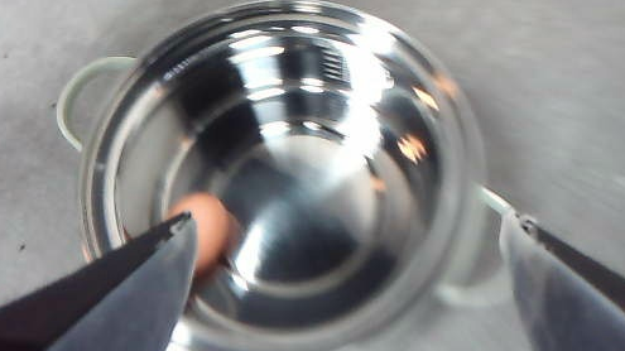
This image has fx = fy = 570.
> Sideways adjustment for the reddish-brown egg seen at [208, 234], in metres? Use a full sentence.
The lateral shift required before the jaws line up with the reddish-brown egg seen at [208, 234] is 0.102 m left.
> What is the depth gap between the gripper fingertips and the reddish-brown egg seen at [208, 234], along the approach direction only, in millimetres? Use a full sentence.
Projected onto the approach axis, the distance from the fingertips to the reddish-brown egg seen at [208, 234] comes to 224 mm.
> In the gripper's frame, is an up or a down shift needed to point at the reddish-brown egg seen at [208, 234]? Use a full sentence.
In the gripper's own frame, pointing straight at the reddish-brown egg seen at [208, 234] requires the gripper to move down.
